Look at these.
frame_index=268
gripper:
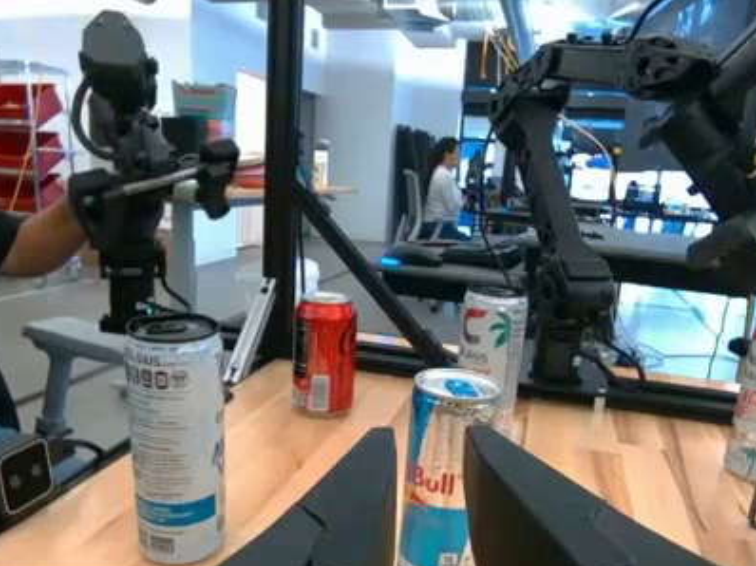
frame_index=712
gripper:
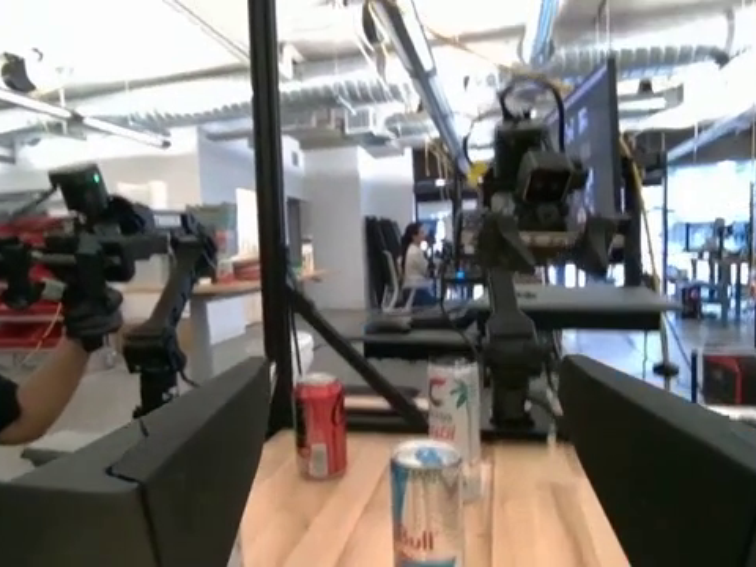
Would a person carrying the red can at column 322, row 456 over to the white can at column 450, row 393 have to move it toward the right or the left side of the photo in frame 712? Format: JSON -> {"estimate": "right"}
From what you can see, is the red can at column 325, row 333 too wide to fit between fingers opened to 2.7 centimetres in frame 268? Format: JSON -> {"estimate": true}
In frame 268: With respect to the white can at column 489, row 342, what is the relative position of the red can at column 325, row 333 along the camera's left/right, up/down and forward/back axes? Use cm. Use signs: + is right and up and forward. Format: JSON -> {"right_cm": -14.8, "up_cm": 0.9, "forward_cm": 6.2}
